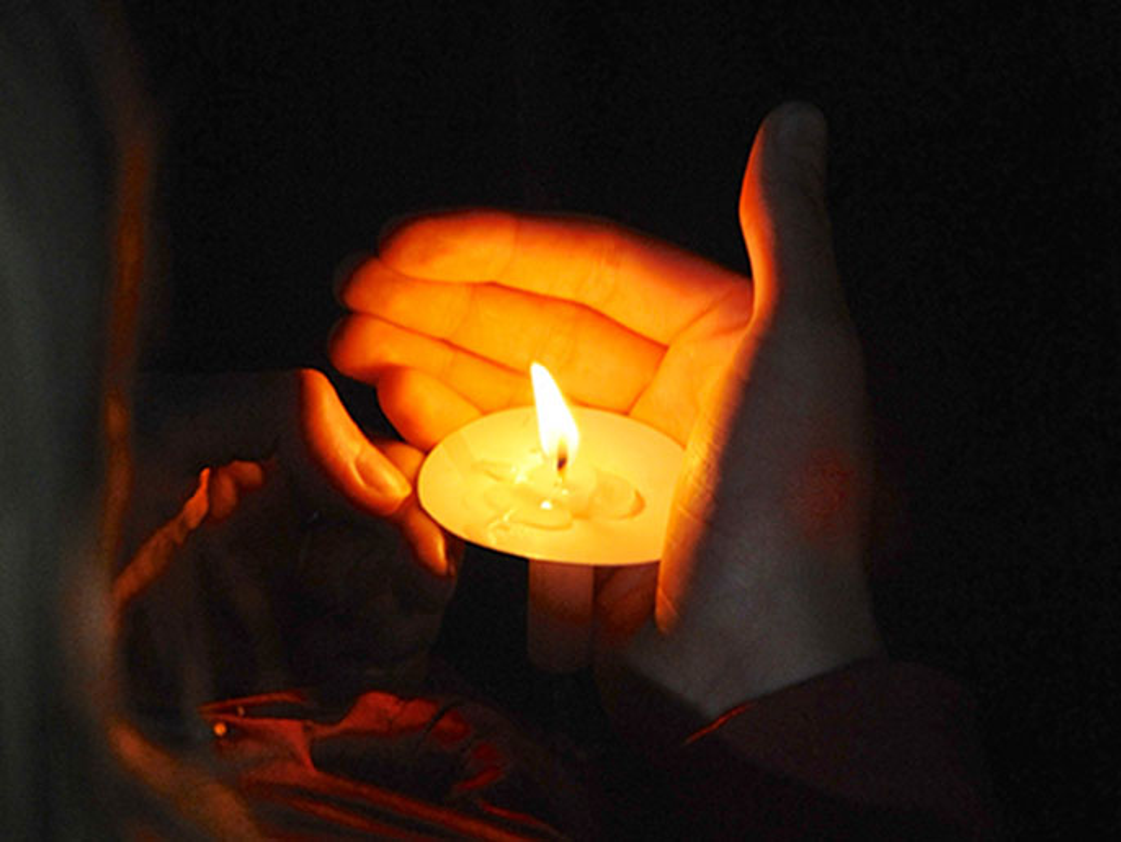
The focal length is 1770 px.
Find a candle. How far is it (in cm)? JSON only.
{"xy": [554, 504], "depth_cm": 43.1}
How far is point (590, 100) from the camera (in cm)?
50.4
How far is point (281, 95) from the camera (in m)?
0.51
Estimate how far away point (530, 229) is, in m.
0.48
